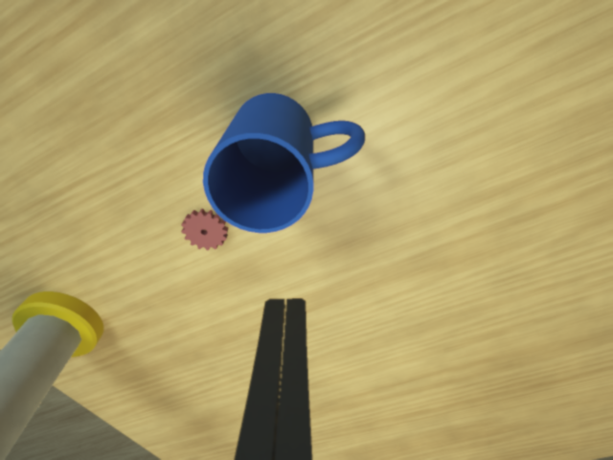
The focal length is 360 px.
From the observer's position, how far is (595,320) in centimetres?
40.6

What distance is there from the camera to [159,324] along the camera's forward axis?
421mm

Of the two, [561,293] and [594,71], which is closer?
[594,71]

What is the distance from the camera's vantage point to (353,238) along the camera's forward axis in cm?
34.9

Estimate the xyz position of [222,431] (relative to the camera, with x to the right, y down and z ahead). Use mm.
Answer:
(-128, 308, 550)

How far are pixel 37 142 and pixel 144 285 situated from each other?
0.166m

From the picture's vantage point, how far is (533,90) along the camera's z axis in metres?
0.272

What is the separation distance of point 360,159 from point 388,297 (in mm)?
165

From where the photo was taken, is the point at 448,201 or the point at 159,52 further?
the point at 448,201

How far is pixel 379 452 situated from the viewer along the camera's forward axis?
1.895 ft

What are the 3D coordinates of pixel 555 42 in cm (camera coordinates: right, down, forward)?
(17.6, -13.2, 25.5)

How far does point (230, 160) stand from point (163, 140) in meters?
0.072

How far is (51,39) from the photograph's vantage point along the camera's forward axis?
0.849 feet

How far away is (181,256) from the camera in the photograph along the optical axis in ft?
1.198

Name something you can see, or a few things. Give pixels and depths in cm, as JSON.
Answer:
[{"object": "gear", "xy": [208, 223], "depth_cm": 33.4}, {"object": "mug", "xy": [266, 169], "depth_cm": 30.7}]

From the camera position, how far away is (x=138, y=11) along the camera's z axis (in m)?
0.248

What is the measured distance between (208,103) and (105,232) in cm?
17.1

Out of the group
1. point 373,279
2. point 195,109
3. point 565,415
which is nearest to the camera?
point 195,109
